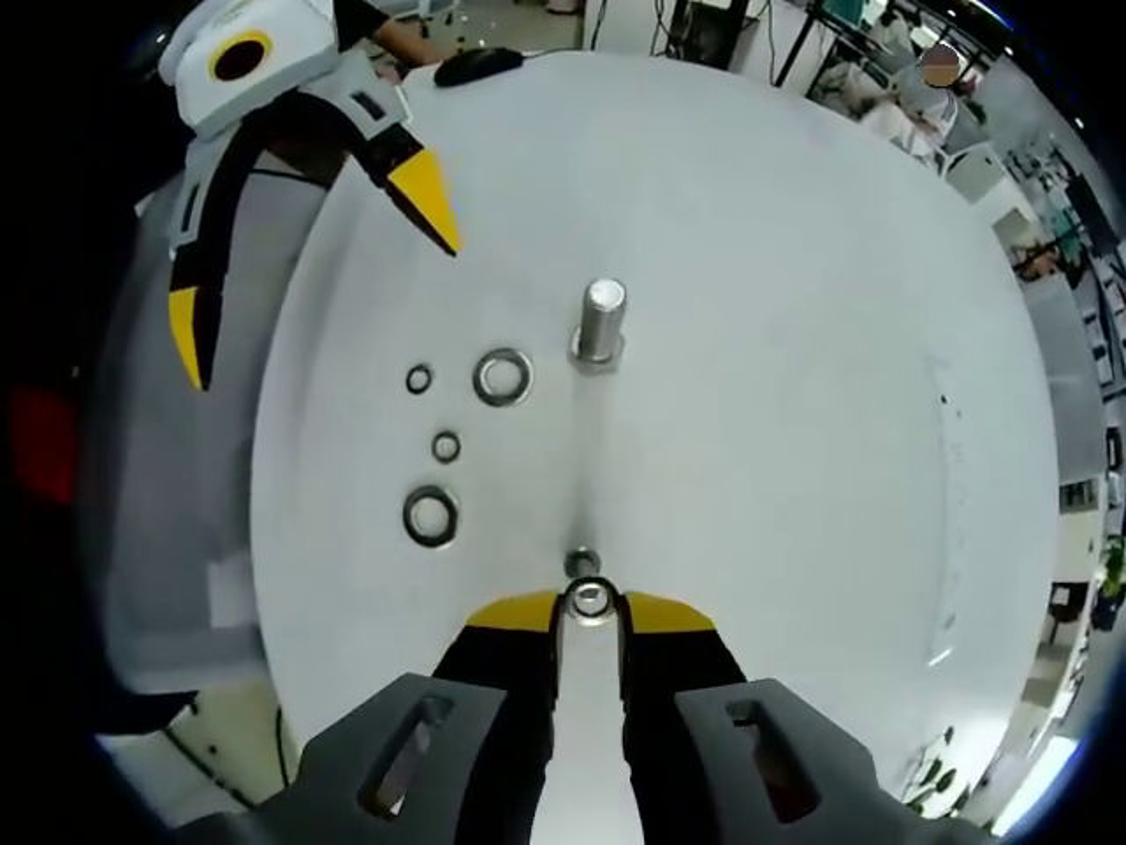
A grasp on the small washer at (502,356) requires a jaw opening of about 1.3 inches.
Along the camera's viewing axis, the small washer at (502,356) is 8.4 inches out.
